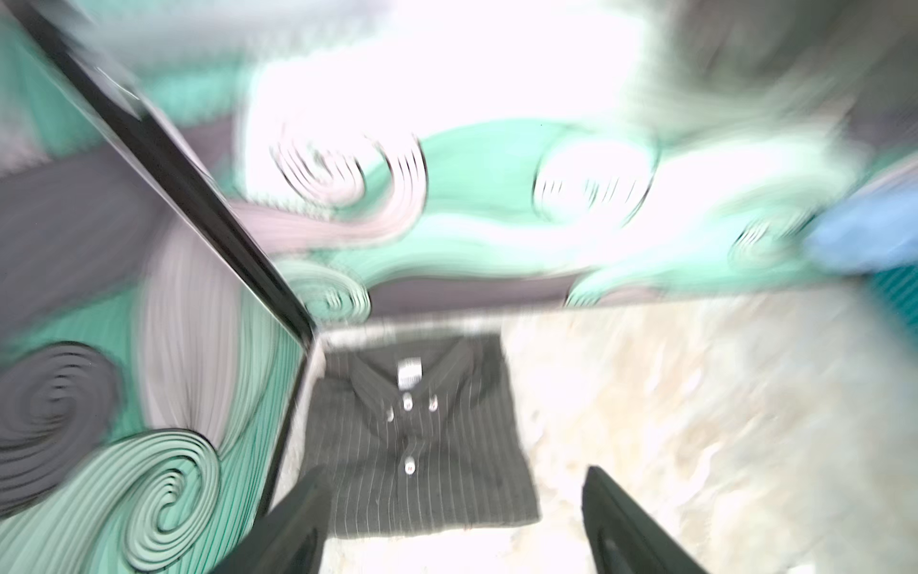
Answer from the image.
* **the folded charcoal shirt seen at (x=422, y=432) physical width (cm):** 26.0
